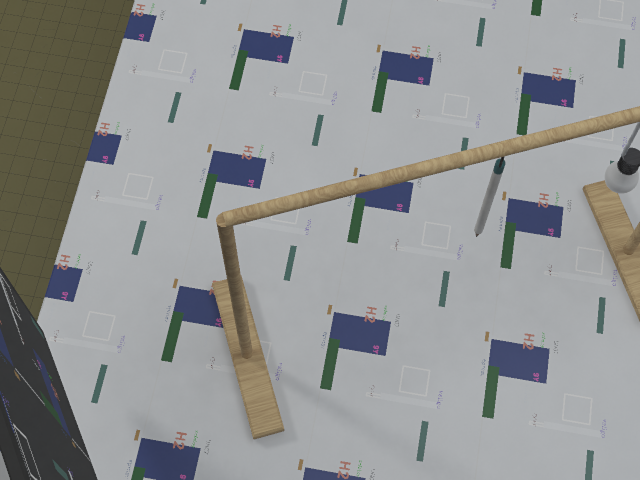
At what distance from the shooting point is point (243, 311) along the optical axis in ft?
3.043

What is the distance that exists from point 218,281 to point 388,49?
32.9 centimetres

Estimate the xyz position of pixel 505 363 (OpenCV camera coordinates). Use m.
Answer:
(0.178, 0.119, 1.051)

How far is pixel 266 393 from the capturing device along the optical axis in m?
1.025

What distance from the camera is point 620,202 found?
111.0cm

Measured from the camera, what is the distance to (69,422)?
0.886m

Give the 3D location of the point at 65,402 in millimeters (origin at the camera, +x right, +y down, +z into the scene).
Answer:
(-213, 136, 919)

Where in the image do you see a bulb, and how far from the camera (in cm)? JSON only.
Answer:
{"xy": [623, 172], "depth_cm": 87.9}

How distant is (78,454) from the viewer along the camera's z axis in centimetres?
85.5

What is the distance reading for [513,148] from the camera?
793 mm

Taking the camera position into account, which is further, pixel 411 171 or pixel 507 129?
pixel 507 129

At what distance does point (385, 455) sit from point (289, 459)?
0.089 meters

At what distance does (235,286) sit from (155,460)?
233 mm

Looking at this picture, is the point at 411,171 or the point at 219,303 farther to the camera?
the point at 219,303

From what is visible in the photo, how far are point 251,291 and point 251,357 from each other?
0.240ft

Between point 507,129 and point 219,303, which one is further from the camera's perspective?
point 507,129

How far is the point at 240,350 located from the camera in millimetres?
1027

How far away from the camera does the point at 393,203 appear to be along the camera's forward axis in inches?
44.14
